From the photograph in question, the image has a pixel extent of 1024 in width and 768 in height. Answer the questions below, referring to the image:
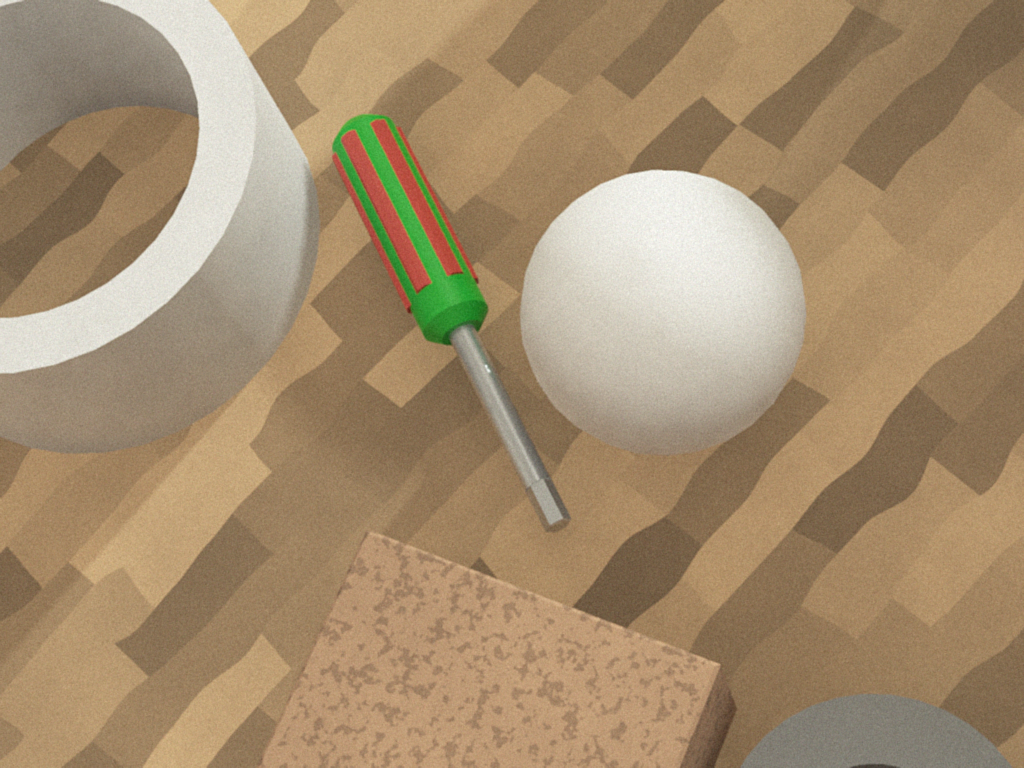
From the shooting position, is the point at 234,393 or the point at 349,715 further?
the point at 234,393

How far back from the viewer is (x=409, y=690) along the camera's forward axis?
35.7 centimetres

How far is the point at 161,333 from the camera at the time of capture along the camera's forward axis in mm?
394

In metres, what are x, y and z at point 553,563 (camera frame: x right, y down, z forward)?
(0.009, 0.037, 0.403)

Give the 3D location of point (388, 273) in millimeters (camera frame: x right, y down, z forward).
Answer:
(-27, -24, 425)

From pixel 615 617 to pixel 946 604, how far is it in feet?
0.217

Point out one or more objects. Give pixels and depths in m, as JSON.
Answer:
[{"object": "screwdriver", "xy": [435, 281], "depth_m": 0.414}]

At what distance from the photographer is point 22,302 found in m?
0.450

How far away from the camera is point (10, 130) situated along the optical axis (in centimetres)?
45.7

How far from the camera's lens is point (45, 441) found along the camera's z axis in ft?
1.400

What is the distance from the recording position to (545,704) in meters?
0.352

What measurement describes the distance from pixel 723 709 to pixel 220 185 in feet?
0.475

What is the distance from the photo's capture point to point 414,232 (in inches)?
16.50

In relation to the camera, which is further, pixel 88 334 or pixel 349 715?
pixel 88 334

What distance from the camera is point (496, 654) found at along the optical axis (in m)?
0.357

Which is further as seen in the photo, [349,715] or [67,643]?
[67,643]

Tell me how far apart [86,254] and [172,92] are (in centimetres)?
4.3

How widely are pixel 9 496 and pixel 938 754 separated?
209mm
